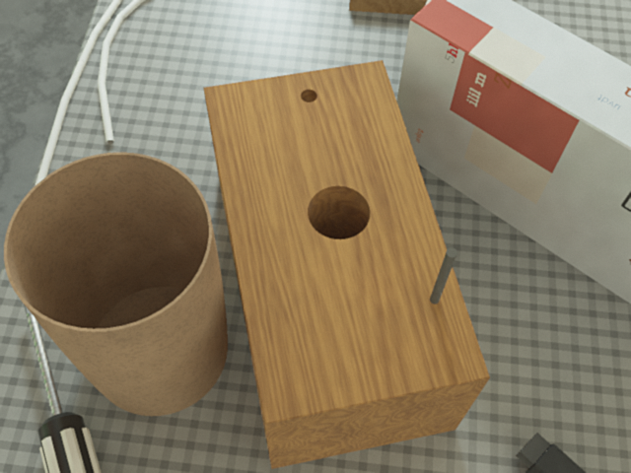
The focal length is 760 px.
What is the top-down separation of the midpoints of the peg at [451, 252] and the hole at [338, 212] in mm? 59 mm.
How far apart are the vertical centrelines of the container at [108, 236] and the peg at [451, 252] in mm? 131 mm.
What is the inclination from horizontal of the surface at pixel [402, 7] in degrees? 90°.
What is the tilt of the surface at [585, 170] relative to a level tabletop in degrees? 90°.
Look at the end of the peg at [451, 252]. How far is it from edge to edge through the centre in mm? 4 mm.
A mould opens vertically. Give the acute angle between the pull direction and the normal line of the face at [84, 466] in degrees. 52°.
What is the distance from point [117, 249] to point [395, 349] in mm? 147 mm.
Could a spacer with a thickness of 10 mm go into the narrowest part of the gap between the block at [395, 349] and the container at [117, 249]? No.
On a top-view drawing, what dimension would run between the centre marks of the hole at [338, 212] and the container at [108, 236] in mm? 97 mm.
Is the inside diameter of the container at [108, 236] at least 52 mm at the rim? Yes.
